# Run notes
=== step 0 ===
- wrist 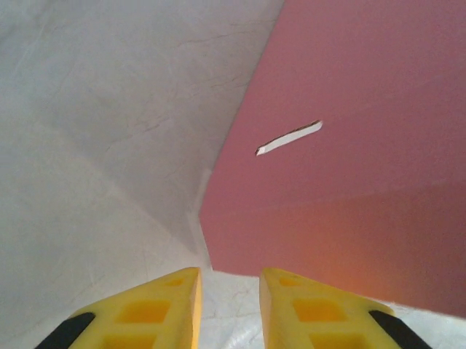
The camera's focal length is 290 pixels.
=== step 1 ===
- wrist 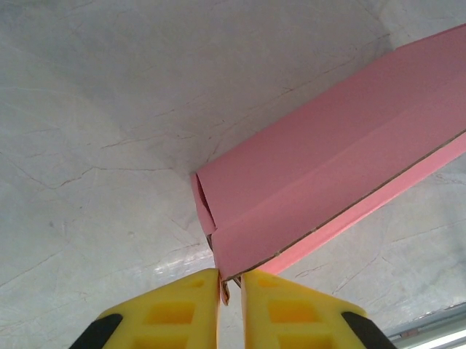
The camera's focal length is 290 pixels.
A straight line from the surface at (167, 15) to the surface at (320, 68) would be 4.9 in long.
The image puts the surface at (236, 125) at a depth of 9.0 in.
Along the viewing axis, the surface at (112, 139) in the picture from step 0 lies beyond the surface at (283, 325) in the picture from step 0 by 3.3 in.
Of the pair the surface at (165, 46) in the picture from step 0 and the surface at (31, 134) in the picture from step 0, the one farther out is the surface at (165, 46) in the picture from step 0.
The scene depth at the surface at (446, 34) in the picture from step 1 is 8.0 in.
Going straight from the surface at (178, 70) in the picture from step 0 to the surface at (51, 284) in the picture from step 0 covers 5.1 in.
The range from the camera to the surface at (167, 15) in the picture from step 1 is 8.2 in.
